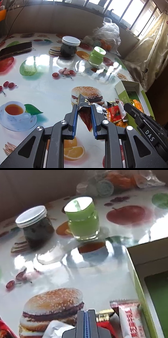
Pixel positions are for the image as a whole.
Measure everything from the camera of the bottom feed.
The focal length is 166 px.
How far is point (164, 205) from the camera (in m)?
0.308
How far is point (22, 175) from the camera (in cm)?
47.3
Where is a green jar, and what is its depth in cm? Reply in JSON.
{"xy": [84, 218], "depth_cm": 26.5}
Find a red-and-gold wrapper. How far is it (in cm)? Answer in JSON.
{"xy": [105, 320], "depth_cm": 16.7}
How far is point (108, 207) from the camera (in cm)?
36.3
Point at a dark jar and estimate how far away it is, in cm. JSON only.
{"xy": [35, 229], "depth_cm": 31.9}
